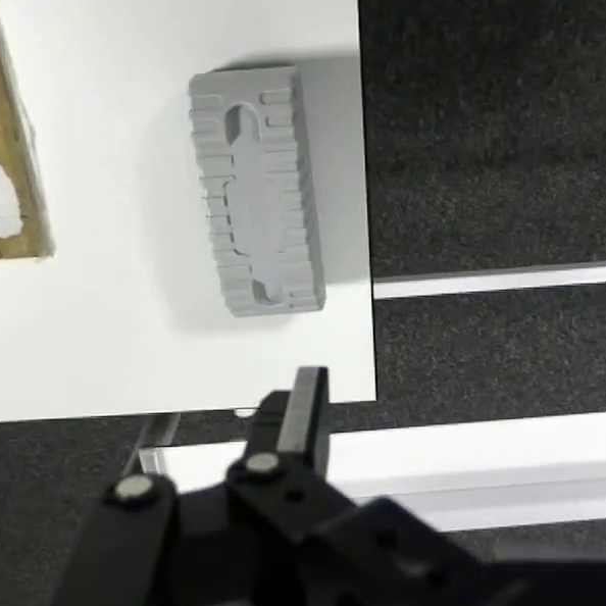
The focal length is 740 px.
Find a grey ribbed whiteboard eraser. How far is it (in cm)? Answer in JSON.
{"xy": [250, 124], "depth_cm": 37.6}
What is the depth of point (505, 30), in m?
1.208
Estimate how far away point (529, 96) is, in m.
1.258
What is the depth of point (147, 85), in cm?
41.0
